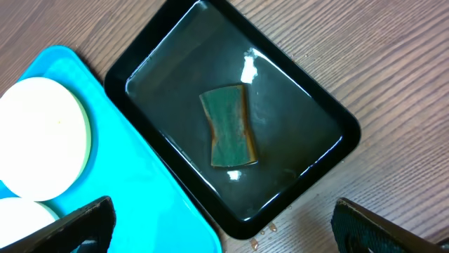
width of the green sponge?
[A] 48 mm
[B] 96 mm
[A] 48 mm
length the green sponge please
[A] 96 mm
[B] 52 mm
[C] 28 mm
[A] 96 mm
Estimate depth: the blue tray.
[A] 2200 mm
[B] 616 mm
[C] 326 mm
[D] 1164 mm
[C] 326 mm
